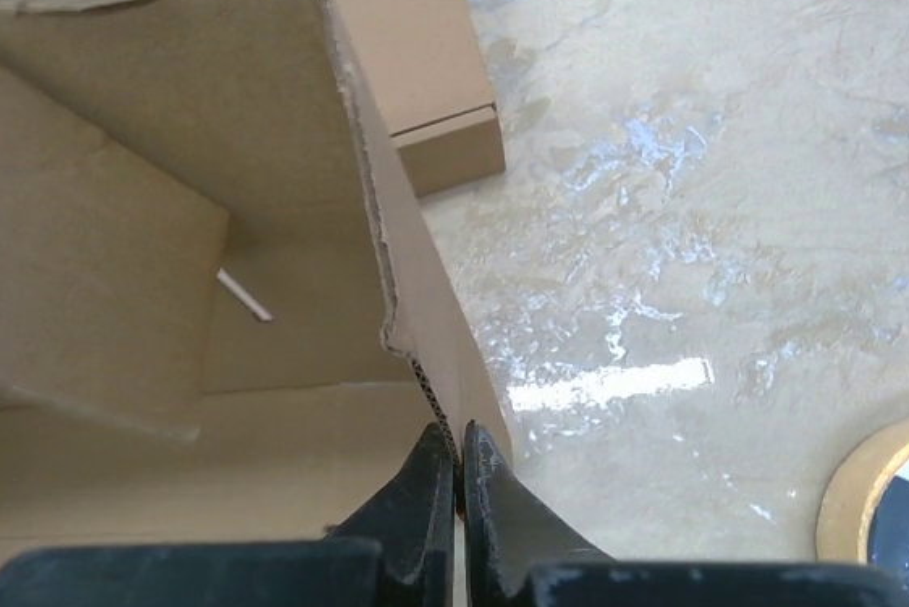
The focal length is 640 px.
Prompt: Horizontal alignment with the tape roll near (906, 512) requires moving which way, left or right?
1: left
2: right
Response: 2

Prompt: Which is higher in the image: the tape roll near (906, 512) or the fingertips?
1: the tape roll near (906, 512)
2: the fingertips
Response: 2

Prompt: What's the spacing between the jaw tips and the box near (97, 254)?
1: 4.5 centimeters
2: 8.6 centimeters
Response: 2

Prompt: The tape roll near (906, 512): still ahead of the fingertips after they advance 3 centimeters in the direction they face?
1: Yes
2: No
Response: 2

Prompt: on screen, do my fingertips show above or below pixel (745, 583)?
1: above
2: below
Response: 1

